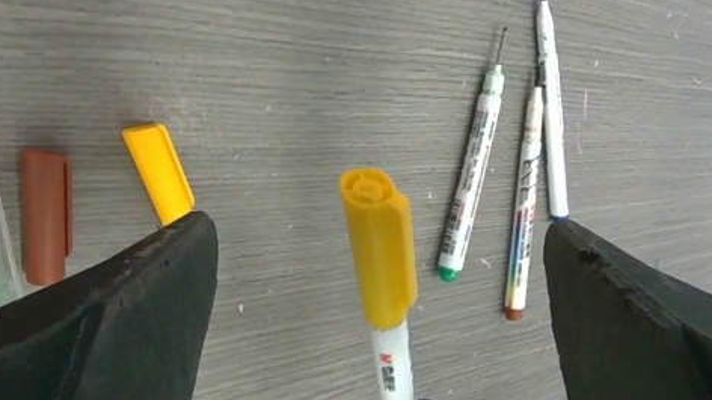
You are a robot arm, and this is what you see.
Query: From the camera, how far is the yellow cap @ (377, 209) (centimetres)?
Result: Approx. 13 centimetres.
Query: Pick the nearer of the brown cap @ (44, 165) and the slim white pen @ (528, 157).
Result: The brown cap.
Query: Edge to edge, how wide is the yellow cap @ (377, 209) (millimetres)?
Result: Approx. 13 millimetres.
